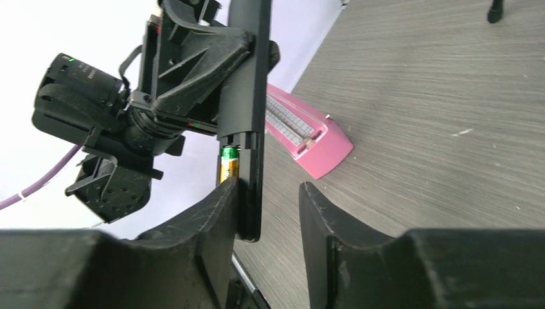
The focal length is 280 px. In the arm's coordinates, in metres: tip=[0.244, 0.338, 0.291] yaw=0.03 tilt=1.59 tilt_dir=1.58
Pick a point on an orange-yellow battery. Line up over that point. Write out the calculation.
Orange-yellow battery: pixel (229, 164)
Where the gripper would land: (268, 186)
Error right in the picture ≈ -0.011 m
Error up in the picture ≈ 0.010 m
Picture right, in the arm's axes = (cos(yaw), sin(yaw)) = (cos(0.03), sin(0.03)) = (1.000, 0.030)
Picture up, in the arm's axes = (-sin(yaw), cos(yaw)) = (-0.030, 1.000)
Move = error right · picture right + error up · picture up = -0.011 · (1.000, 0.030) + 0.010 · (-0.030, 1.000) = (-0.011, 0.010) m
Target = tip + move = (0.244, 0.338) + (-0.011, 0.010) = (0.233, 0.348) m
Length of the move = √((-0.011)² + 0.010²) = 0.015 m
Lined up already (within 0.02 m)? 0.015 < 0.02, so yes
